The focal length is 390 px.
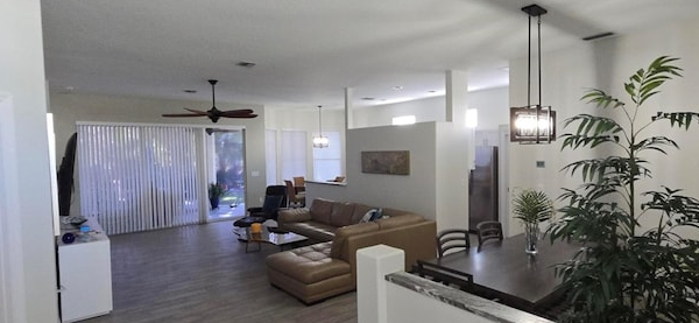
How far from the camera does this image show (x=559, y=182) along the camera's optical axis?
14.8ft

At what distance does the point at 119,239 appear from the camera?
736cm

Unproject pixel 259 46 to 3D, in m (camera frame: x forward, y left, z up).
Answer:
(4.12, 0.93, 1.20)

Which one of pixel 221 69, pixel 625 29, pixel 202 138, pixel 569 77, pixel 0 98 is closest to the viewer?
pixel 0 98

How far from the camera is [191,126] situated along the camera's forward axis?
8.49 metres

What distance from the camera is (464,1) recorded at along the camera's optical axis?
2911 mm

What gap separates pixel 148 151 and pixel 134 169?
45 cm

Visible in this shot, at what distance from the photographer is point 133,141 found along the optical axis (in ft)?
26.0

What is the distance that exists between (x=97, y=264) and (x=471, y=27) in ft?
14.0

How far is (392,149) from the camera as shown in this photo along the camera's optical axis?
617 cm

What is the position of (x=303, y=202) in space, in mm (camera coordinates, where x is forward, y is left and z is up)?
(9649, 1118, -997)

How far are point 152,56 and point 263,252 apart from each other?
10.5 feet

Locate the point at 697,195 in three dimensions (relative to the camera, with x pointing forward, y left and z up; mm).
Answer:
(3453, -3116, -303)

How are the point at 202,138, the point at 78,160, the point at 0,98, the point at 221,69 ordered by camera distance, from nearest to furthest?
the point at 0,98, the point at 221,69, the point at 78,160, the point at 202,138

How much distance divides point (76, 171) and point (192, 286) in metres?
4.24

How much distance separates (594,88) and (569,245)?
1774 millimetres

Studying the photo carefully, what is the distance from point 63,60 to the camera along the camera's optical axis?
464 centimetres

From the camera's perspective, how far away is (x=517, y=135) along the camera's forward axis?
10.4 feet

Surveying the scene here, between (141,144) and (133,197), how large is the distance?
108 cm

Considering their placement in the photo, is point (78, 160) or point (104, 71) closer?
point (104, 71)

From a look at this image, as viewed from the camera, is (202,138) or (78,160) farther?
(202,138)

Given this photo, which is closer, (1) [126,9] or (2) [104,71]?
(1) [126,9]

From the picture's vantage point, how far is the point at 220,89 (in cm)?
693
